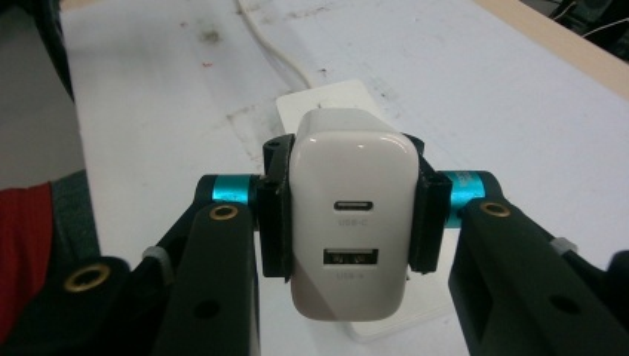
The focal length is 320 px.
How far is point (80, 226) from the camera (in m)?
0.415
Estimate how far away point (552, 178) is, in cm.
27.7
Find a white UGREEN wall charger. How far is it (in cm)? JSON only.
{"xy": [355, 159], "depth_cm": 8.5}
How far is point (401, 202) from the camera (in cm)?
8.8
